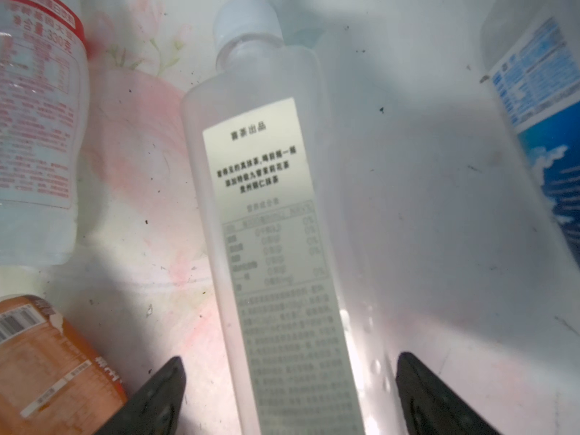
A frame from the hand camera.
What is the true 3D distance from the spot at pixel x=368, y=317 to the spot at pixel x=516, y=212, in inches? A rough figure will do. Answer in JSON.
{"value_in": 3}
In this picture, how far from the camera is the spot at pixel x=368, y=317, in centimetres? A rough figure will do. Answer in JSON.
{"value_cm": 13}
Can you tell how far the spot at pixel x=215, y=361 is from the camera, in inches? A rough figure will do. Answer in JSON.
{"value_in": 6}
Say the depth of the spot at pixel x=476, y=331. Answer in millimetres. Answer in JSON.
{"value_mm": 114}
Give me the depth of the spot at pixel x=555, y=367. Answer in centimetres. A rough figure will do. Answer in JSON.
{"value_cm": 11}
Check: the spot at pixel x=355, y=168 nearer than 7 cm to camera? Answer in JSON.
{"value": false}
